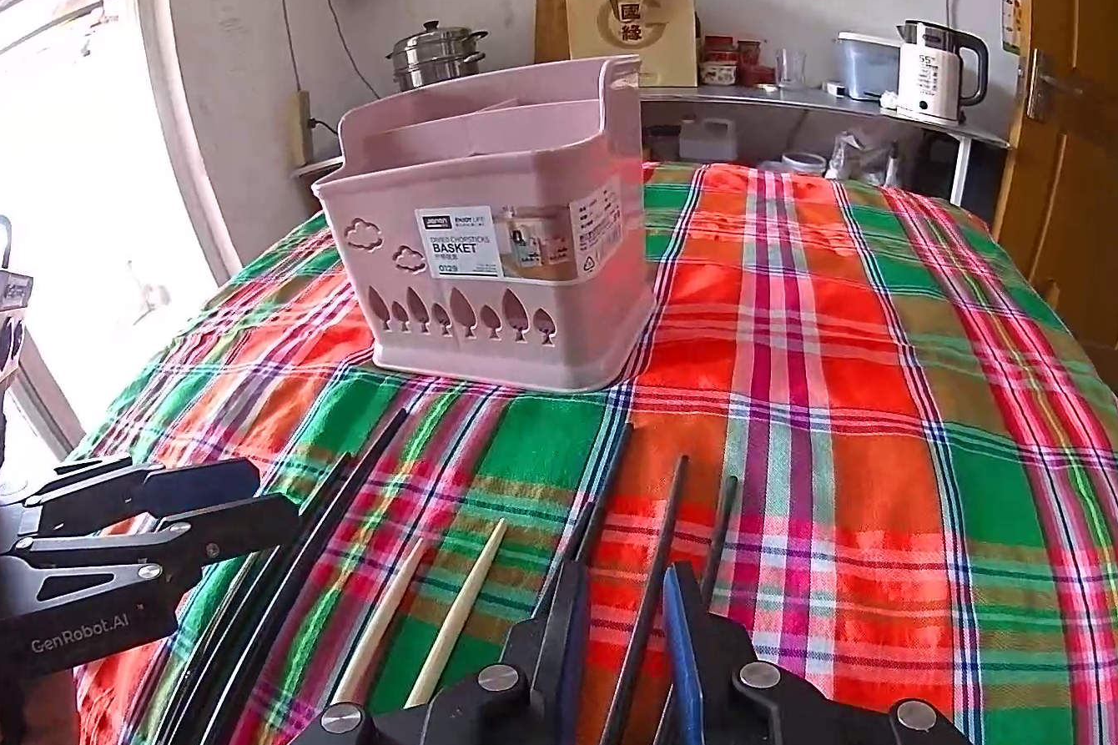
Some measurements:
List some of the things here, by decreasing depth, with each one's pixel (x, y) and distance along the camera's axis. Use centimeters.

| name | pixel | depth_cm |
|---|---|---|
| clear plastic container | [707, 139] | 121.8 |
| glass cup | [789, 62] | 101.5 |
| clear plastic container | [868, 66] | 89.7 |
| pink plastic chopstick basket | [489, 226] | 18.5 |
| white chopstick | [453, 624] | 15.4 |
| white chopstick | [354, 685] | 13.9 |

